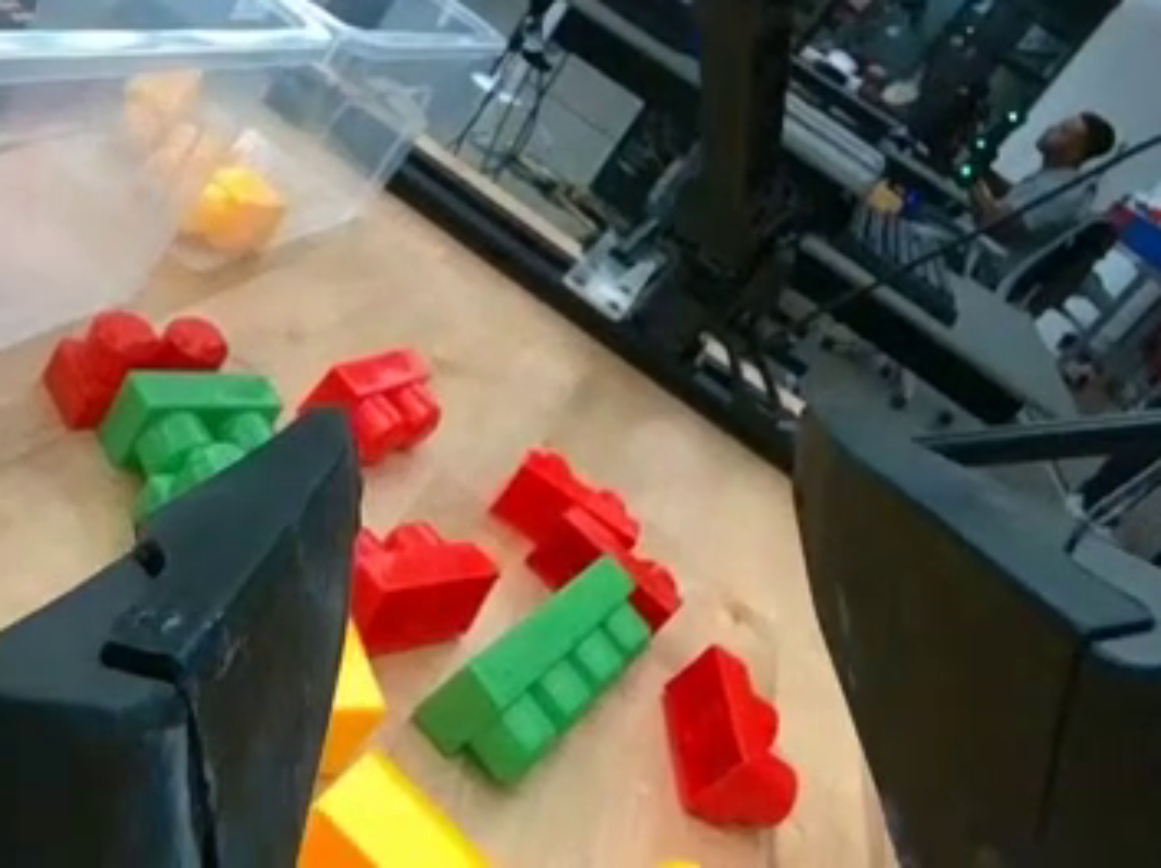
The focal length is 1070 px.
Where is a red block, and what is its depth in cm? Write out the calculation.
Pixel: (419, 573)
Edges: (425, 524), (425, 642)
Size in pixels = 642 − 524 = 118 px
True size ≈ 4.4 cm
Depth = focal length × true size / size in pixels = 1070 × 4.4 / 118 = 39.9 cm
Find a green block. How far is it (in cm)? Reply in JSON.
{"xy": [557, 636], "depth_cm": 40.7}
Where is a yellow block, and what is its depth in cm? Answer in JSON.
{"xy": [376, 823], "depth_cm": 29.0}
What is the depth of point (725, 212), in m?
0.702
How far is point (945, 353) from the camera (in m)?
1.125
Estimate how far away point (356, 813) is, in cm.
28.6
